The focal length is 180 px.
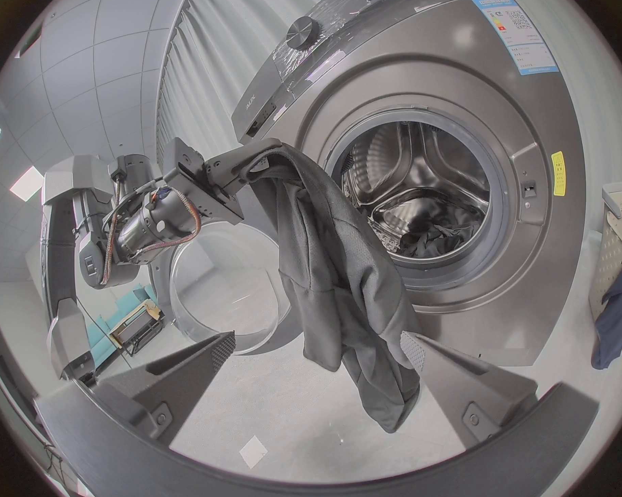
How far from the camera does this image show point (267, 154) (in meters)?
0.133

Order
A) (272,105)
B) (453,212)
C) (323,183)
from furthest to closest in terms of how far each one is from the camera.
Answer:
(453,212), (272,105), (323,183)

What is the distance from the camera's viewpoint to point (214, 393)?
63.6cm

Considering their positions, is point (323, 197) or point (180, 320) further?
point (180, 320)

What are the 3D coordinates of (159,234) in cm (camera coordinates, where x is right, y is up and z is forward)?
(-15.1, 1.3, 14.3)

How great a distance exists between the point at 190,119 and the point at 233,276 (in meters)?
1.966

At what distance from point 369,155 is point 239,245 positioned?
482mm

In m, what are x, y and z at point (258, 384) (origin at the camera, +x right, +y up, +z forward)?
(-0.220, -0.573, 0.613)

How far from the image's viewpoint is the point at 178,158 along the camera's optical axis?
0.107 m

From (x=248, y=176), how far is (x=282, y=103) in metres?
0.235

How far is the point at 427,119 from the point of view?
164mm

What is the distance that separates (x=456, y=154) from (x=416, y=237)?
0.942 ft

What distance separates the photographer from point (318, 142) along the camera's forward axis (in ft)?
0.948

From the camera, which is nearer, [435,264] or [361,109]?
[361,109]

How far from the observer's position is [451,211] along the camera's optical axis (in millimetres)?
484

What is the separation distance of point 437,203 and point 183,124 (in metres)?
2.450

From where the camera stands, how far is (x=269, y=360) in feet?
2.367

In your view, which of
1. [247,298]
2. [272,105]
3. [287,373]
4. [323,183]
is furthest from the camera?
[287,373]

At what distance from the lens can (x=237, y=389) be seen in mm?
622

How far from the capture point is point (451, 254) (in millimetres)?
304

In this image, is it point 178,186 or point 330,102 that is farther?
point 330,102

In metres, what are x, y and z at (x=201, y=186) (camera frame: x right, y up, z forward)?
(-0.093, 0.052, 0.130)
